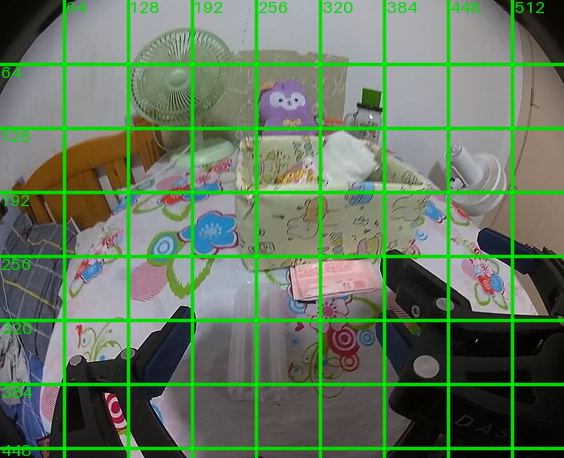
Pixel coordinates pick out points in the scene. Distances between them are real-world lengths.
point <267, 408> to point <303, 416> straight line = 28 mm
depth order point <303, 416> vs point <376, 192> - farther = point <376, 192>
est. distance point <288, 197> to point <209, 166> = 355 mm
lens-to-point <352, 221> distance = 192 mm
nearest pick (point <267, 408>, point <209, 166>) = point <267, 408>
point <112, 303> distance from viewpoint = 182 mm
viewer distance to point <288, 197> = 160 mm
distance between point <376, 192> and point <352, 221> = 35 mm
